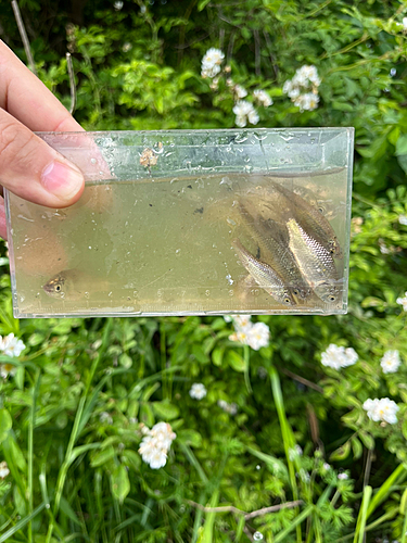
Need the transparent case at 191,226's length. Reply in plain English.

Tip to tip, the transparent case at 191,226 measures about 14.3 cm.

